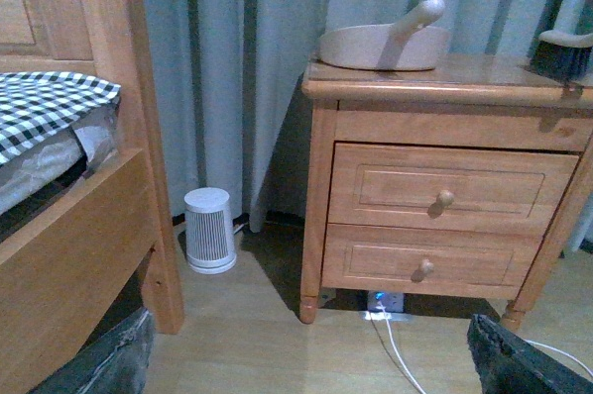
How much more forward travel do the fingers need to be level with the checked sheet at [18, 110]? Tell me briefly.
Around 13.4 inches forward.
Does the checked sheet at [18, 110] sit on the left-hand side of the gripper in this picture? Reply YES or NO.
YES
